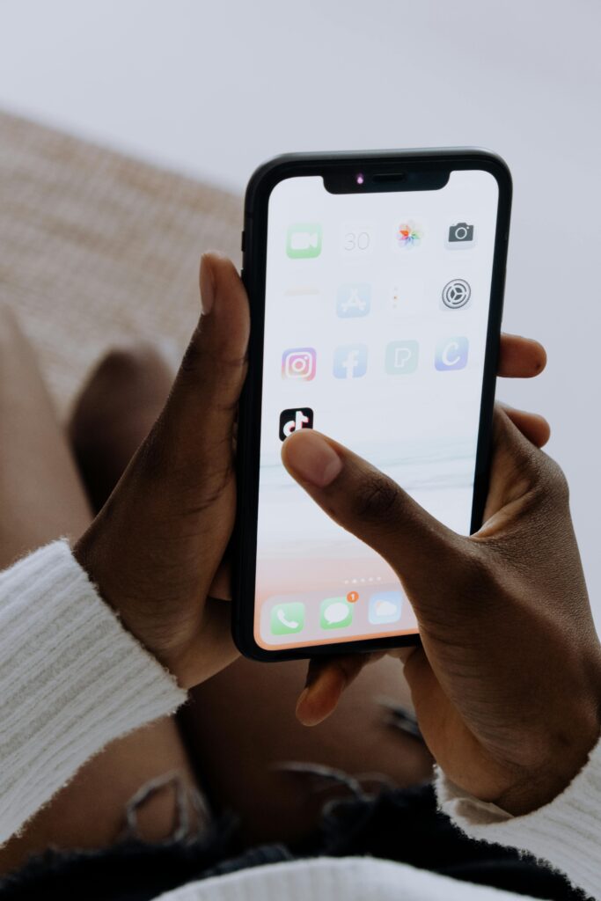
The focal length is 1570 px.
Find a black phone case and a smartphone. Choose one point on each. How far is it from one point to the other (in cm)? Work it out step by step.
Black phone case: at (257, 361), depth ~ 43.5 cm
Smartphone: at (363, 376), depth ~ 45.1 cm
Gap in the image plane ~ 3.0 cm
Depth gap = 45.1 - 43.5 = 1.6 cm
Distance = sqrt(gap in the image plane**2 + depth gap**2) = sqrt(3.0**2 + 1.6**2) = 3.4 cm
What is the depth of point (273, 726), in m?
0.55
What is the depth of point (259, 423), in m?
0.44
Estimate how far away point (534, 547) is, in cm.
44.1
